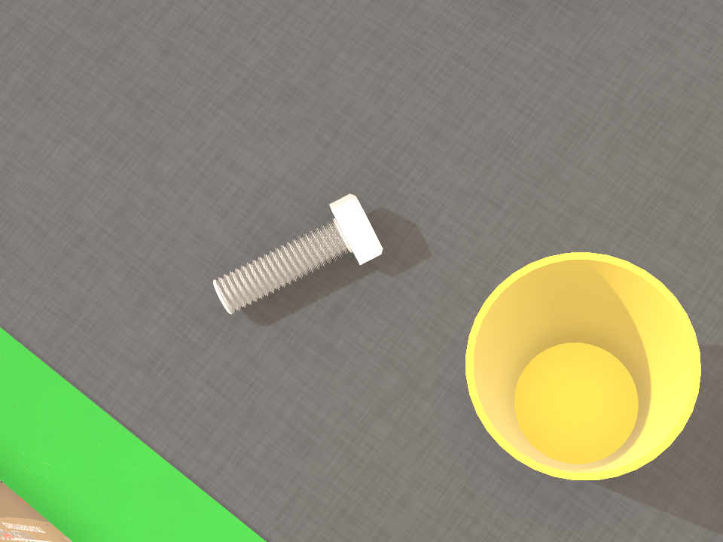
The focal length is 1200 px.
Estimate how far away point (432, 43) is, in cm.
63.7
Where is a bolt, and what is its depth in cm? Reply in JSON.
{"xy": [302, 256], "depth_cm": 59.2}
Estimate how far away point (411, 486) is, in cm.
57.8
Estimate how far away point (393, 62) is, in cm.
63.7
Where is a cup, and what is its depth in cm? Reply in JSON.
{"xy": [583, 366], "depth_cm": 57.7}
